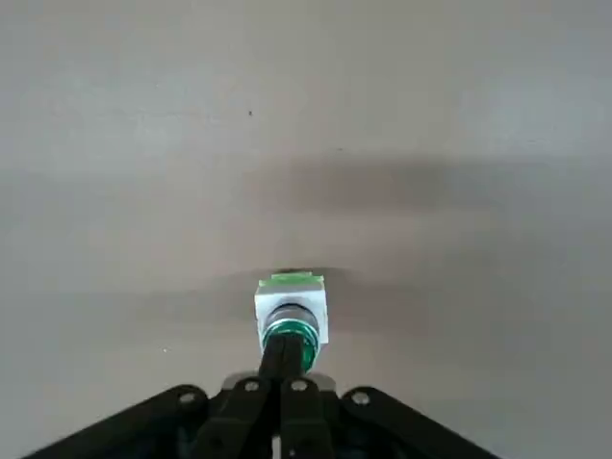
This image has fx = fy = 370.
Prompt: Given the spot at pixel (49, 362) and the spot at pixel (119, 21), return the one closer to the camera.
Response: spot at pixel (119, 21)

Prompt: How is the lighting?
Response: Dim and soft, with blurry shadows.

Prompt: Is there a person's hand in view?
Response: No, there is no person's hand in view.

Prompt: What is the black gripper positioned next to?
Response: The black gripper is next to a pale, boxy object with a shiny round part.

Prompt: From the viewpoint of this shot, is the spot at (291, 320) under 20 inches away? (Y/N)
Response: Y.

Prompt: Given the spot at pixel (323, 297) and the spot at pixel (546, 216), return the one farther from the camera.
Response: spot at pixel (546, 216)

Prompt: I'd like the distance from the camera to the spot at pixel (186, 124). (in inches)
Response: 8.4

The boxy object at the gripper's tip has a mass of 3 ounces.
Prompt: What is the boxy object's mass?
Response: The boxy object's mass is 3 ounces.

